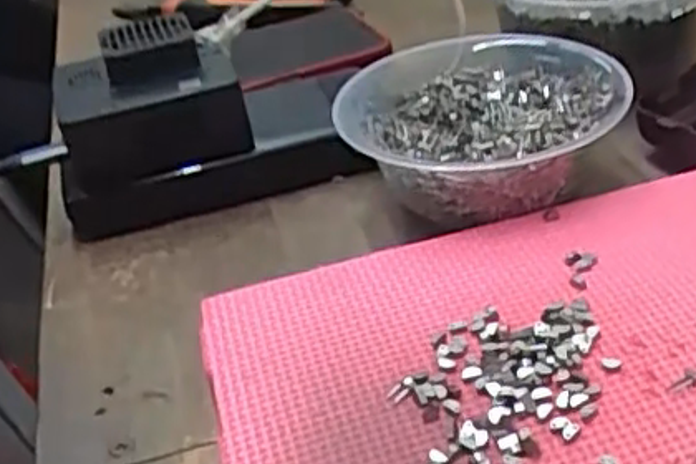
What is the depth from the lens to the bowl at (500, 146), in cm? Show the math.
Edges: (341, 139), (634, 84)
Actual size parallel to the image plane ≈ 13.1 cm
Size in pixels = √((634 - 341)² + (139 - 84)²) = 298 px
Focal length ≈ 960 px
Distance = focal length · actual size / size in pixels = 960 · 13.1 / 298 = 42.2 cm
